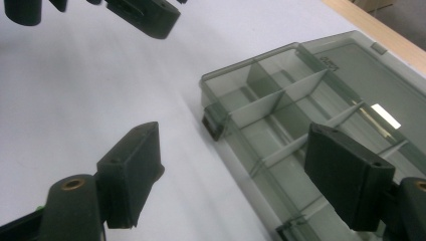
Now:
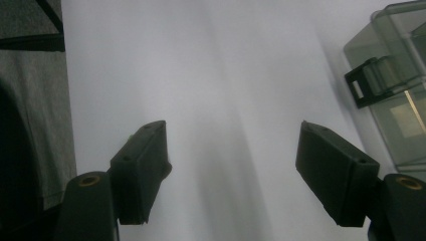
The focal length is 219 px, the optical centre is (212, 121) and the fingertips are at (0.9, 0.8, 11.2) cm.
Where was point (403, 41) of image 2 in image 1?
[218, 99]
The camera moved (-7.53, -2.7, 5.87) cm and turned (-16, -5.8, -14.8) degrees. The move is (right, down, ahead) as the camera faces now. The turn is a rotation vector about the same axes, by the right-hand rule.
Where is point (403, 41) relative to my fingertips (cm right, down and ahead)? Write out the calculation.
Same point in image 1: (218, 99)
Lens distortion: small
Corrected for the turn = (218, 99) rotated by (16, 5.8, 14.8) degrees = (256, 39)
Parallax in x = 256 - 403 = -147 px
Pixels from centre = 256 - 212 = 44 px
Depth = (focal length × move right - pixels from centre × move ahead) / parallax = (219 × (-7.53) - 44 × 5.87) / (-147) = (-1649.07 - 258.28) / (-147) = -1907.35 / (-147) = 13.0 cm
Right of the camera ≈ 11.5 cm
Down from the camera ≈ -4.8 cm
Offset = (right, down, depth) - fingertips = (11.5, -4.8, 13.0) - (0.9, 0.8, 11.2) = (10.6, -5.6, 1.8) cm
Would the fingertips close on that exact spot? no
